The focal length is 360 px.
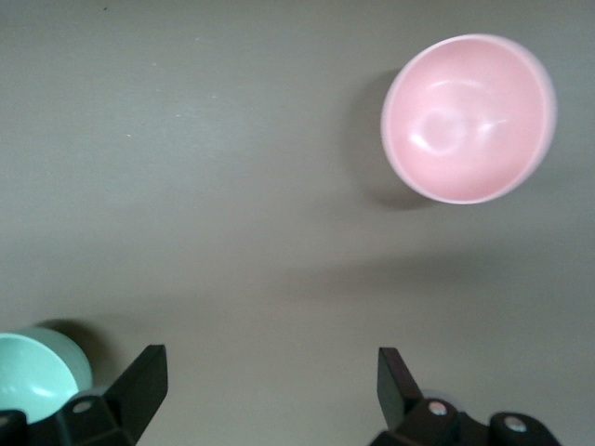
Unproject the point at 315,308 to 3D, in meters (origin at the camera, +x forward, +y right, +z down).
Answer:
(0.390, 0.017, 0.091)

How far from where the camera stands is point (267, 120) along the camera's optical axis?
1.181ft

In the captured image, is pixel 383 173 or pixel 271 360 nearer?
pixel 383 173

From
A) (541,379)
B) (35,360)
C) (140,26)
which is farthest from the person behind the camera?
(35,360)

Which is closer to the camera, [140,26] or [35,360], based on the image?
[140,26]

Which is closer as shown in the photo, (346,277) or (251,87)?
(251,87)

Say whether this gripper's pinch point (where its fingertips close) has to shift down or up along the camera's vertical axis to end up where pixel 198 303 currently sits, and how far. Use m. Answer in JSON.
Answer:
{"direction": "down", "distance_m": 0.028}

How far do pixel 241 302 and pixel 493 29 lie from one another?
367mm

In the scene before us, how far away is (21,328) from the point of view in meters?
0.42

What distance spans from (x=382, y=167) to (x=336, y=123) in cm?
6.4

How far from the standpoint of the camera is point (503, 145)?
32.4cm

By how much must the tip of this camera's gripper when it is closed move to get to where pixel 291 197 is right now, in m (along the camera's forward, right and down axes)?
(0.208, 0.002, -0.088)

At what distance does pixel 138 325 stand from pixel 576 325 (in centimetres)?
47.6

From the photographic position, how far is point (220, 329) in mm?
404

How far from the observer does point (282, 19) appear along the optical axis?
34.2 cm

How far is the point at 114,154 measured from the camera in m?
0.38

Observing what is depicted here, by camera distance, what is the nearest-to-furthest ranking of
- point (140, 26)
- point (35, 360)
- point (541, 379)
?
point (140, 26)
point (541, 379)
point (35, 360)

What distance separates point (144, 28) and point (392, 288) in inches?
14.39

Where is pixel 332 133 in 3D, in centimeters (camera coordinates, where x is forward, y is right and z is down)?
(35.6, 3.2, -9.0)

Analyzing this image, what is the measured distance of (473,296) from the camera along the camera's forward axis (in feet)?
1.23

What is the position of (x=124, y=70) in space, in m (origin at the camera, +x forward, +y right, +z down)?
(0.363, -0.179, -0.157)

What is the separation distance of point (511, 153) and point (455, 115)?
6.1 centimetres

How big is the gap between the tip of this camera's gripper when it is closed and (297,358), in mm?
255

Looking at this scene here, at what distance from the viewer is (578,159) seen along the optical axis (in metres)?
0.34

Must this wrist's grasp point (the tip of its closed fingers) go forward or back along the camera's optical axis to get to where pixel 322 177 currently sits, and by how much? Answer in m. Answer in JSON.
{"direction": "forward", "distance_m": 0.201}

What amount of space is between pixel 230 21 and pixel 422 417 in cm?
36.7

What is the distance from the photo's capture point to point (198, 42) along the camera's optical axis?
1.157 feet
